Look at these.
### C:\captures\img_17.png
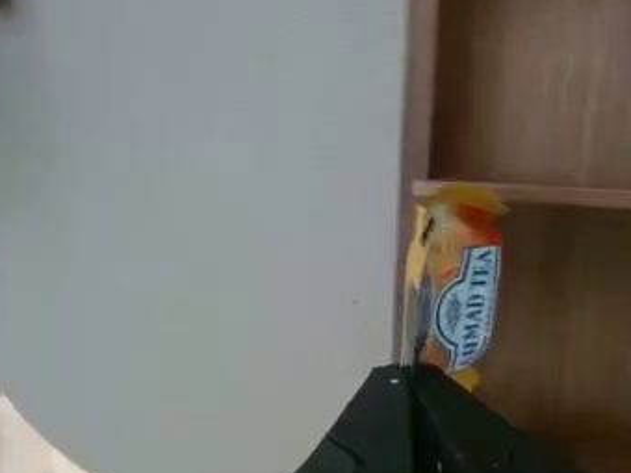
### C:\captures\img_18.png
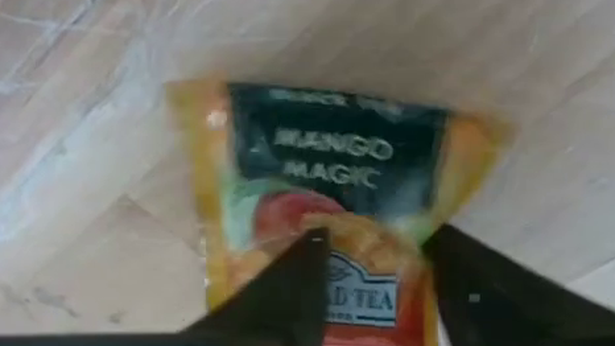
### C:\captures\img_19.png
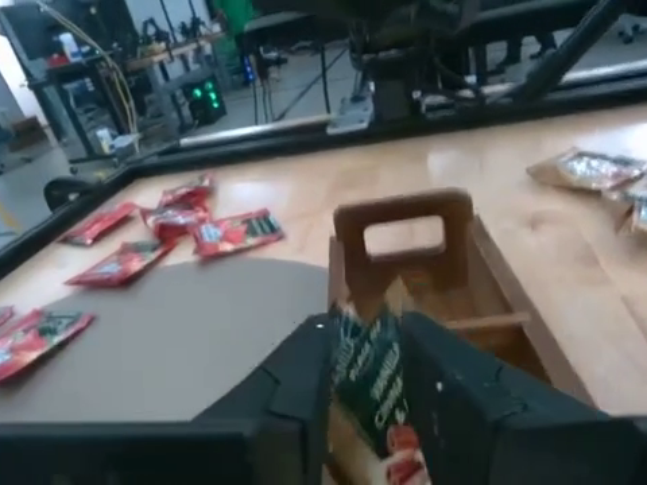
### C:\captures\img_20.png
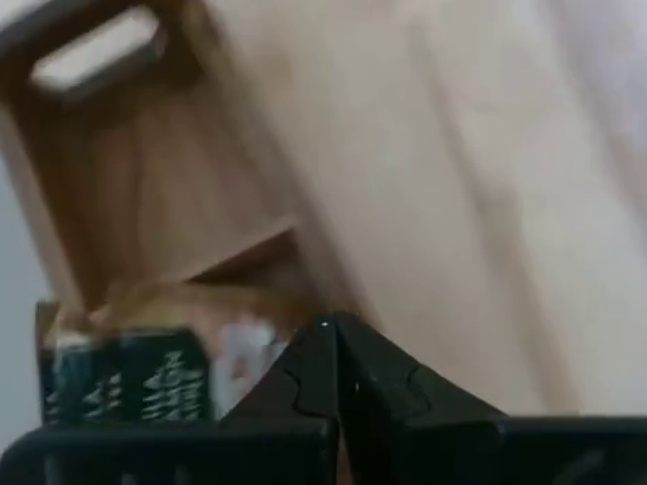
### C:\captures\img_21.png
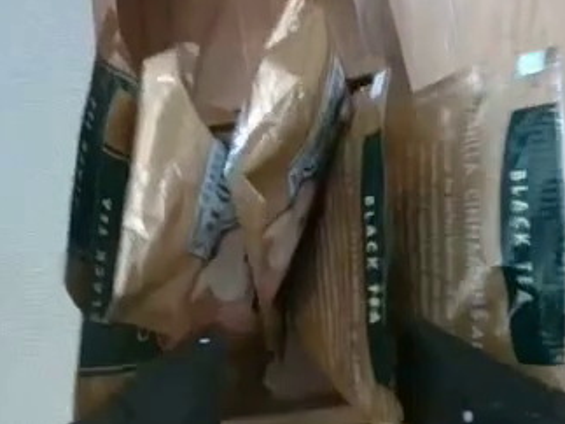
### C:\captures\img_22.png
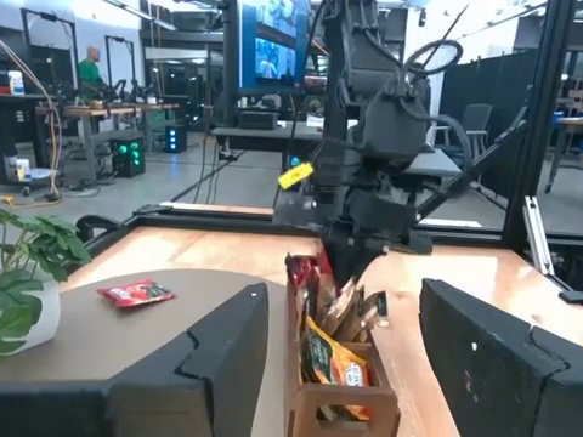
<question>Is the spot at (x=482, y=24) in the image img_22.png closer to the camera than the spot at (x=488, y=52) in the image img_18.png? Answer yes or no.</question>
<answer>no</answer>
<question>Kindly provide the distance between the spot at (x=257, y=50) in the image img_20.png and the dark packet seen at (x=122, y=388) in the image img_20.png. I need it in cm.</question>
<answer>13.6 centimetres</answer>
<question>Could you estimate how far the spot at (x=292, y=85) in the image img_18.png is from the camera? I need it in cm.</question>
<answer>7.7 centimetres</answer>
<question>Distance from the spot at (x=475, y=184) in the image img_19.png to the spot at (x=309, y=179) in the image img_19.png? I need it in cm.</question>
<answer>16.9 centimetres</answer>
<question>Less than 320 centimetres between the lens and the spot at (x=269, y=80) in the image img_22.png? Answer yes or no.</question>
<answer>yes</answer>
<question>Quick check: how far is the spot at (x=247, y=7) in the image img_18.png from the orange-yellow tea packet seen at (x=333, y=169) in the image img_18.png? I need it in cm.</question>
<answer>3.2 centimetres</answer>
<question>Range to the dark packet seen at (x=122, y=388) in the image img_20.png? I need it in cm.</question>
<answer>9.9 centimetres</answer>
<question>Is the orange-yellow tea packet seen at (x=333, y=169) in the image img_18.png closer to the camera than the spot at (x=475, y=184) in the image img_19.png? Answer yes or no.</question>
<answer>yes</answer>
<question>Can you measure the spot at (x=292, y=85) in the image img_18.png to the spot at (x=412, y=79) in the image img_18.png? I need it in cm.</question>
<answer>2.1 centimetres</answer>
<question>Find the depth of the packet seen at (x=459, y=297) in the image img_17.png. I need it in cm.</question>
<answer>10.6 centimetres</answer>
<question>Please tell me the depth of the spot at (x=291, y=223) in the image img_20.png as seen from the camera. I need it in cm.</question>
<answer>16.0 centimetres</answer>
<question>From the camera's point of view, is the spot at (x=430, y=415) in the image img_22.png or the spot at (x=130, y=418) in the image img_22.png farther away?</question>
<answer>the spot at (x=430, y=415) in the image img_22.png</answer>
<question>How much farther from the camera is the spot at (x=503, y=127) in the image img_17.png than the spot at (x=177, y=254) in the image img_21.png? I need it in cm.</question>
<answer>5.7 centimetres</answer>
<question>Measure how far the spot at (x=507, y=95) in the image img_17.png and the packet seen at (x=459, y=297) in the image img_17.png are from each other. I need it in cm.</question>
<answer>7.7 centimetres</answer>
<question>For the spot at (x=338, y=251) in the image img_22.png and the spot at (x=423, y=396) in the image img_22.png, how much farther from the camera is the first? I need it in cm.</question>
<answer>7.2 centimetres</answer>
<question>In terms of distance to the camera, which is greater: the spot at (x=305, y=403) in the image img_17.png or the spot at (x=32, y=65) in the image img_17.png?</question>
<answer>the spot at (x=32, y=65) in the image img_17.png</answer>
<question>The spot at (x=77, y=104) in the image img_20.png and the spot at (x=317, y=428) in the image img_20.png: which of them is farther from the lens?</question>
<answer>the spot at (x=77, y=104) in the image img_20.png</answer>
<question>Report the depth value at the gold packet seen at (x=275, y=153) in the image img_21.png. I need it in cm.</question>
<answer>10.4 centimetres</answer>
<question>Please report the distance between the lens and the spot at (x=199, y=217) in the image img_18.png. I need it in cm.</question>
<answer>9.1 centimetres</answer>
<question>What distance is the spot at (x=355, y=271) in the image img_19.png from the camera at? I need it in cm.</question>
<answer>23.9 centimetres</answer>
